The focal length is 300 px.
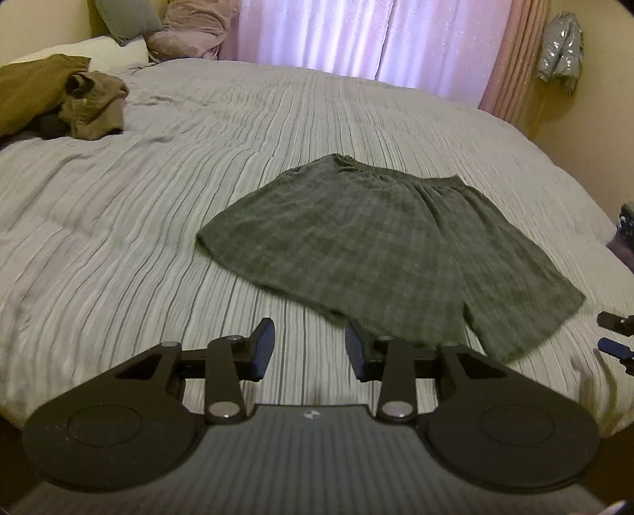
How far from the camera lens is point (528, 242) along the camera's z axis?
1.264ft

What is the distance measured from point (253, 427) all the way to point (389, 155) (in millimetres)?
555

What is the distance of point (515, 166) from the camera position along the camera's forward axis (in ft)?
2.299

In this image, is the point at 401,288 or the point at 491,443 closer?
the point at 491,443

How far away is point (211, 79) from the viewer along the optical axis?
845 mm

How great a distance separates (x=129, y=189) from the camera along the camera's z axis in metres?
0.327

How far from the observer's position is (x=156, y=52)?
1110 mm

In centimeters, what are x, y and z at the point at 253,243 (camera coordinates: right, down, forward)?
(-6.3, -1.6, 28.5)

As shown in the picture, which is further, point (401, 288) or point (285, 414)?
point (401, 288)

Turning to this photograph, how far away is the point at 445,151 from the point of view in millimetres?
629

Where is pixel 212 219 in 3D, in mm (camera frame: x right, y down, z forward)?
(-111, -43, 298)

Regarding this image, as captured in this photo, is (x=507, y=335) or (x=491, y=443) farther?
(x=507, y=335)

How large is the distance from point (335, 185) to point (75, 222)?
0.346m

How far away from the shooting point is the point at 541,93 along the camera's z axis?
142.6 centimetres

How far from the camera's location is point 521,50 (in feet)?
4.000

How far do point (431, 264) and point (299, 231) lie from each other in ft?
0.478

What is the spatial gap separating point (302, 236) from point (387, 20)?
6.657 ft
